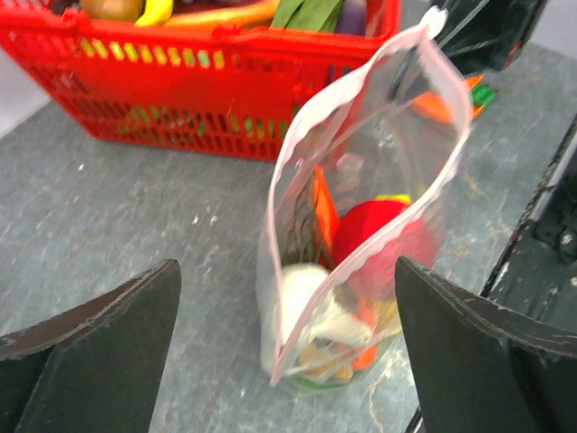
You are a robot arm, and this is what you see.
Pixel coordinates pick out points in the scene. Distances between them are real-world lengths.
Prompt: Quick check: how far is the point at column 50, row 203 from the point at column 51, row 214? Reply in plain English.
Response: They're about 0.019 m apart.

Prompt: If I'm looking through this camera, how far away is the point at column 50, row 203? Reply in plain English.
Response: It's about 0.550 m away.

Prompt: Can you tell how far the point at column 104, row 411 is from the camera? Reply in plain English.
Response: It's roughly 0.089 m from the lens.

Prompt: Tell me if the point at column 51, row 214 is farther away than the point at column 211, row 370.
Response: Yes

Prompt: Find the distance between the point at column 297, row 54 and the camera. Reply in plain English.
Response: Somewhere near 0.345 m.

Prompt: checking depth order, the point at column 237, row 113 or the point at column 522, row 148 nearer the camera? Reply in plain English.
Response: The closer one is the point at column 237, row 113.

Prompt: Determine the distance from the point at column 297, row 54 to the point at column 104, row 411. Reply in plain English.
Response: Looks like 0.322 m.

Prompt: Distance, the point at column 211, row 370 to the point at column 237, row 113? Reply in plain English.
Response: Somewhere around 0.296 m.

